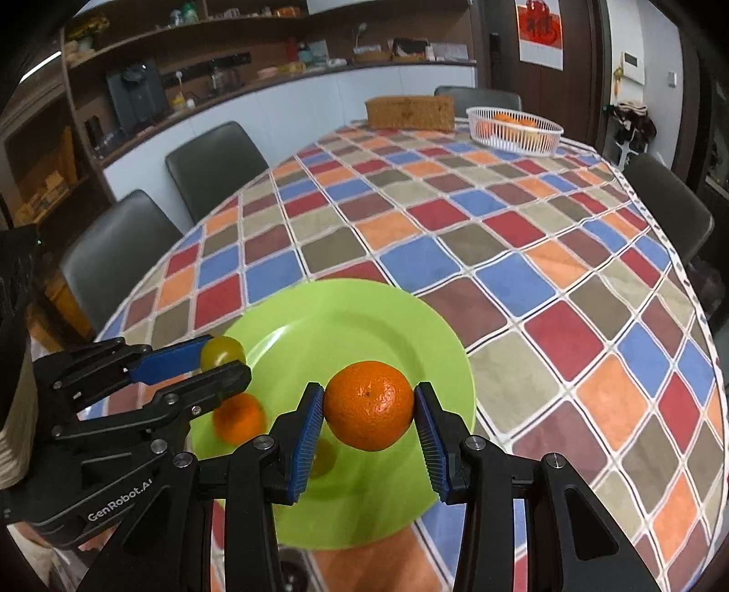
Estimate the real-world distance between the point at column 187, row 380 and the point at column 346, row 82. Give it in meters. Leave out the unit.
2.005
What is the distance between the camera and the point at column 440, row 240? Give it in meters. Leave out the unit.
0.312
Distance of the point at column 199, row 206 from the lens? Give it in meters. Leave out the unit.
0.794
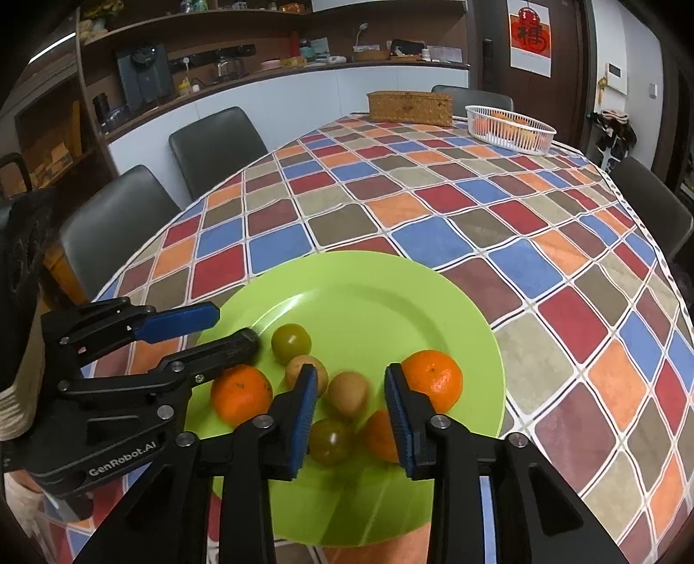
Estimate the real-world distance between the point at column 342, row 90 and the point at column 291, row 267. Give it in meters. Leave out the unit.
1.880
What is the distance between the camera and the point at column 515, row 334? Give it in meters. Leave out the unit.
0.182
Distance of the point at column 232, row 187 from the lens? Give it in meters. Leave out the unit.
0.442
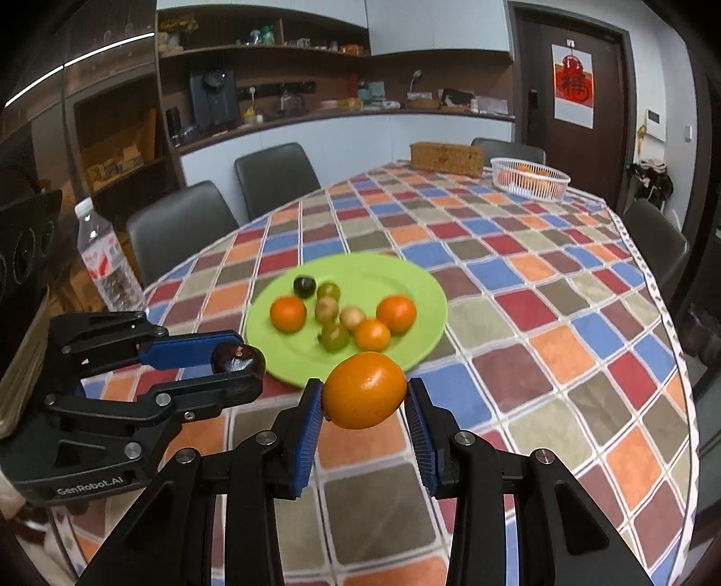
Estimate the real-world distance between the point at column 459, row 83 and the point at column 356, row 468. Give it in meters. Leave out the unit.
2.329
What is the distance between the camera and the point at column 540, row 224? Give it in meters. Leave out the unit.
0.488
Distance of the point at column 356, row 468 from the lens? Give it in meters. Leave out the unit.
0.181
